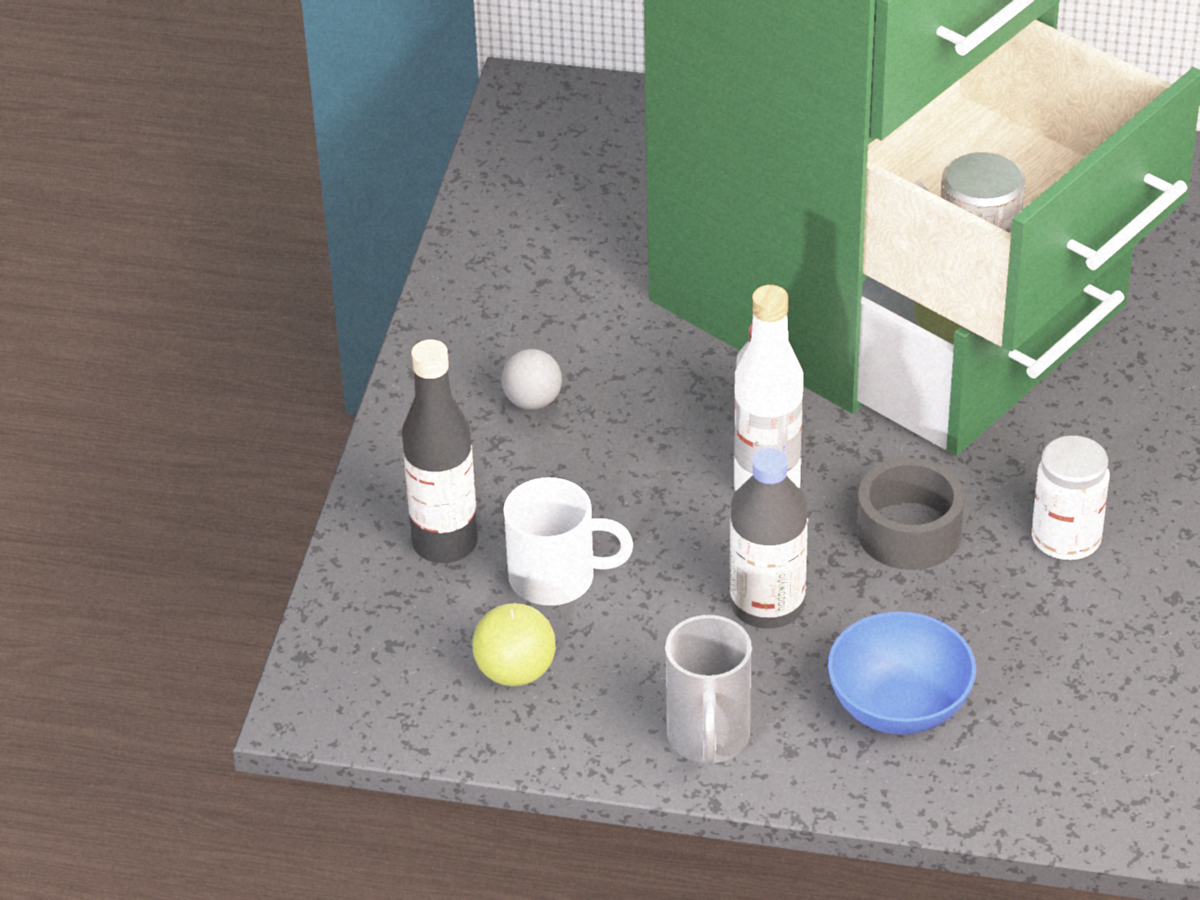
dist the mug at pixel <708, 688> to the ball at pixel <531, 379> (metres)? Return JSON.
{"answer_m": 0.46}
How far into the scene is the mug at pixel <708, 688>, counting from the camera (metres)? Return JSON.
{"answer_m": 2.68}
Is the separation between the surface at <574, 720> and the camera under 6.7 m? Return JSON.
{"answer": true}
